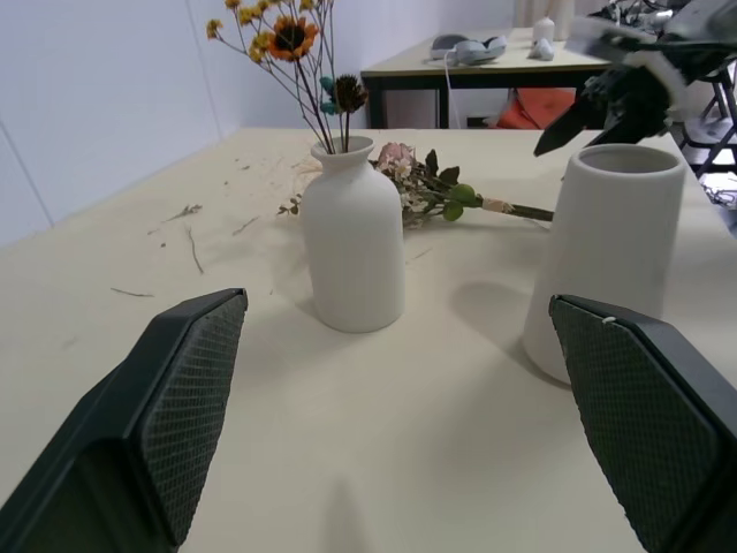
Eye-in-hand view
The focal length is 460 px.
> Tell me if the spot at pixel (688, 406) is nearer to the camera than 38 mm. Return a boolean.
false
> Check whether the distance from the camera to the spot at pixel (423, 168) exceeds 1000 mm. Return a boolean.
false
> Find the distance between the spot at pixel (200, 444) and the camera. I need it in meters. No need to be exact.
0.07 m
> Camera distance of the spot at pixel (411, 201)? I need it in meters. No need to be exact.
0.49 m
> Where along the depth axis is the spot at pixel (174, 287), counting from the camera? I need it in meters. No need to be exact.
0.46 m
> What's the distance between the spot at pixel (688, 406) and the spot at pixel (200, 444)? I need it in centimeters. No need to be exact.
7 cm
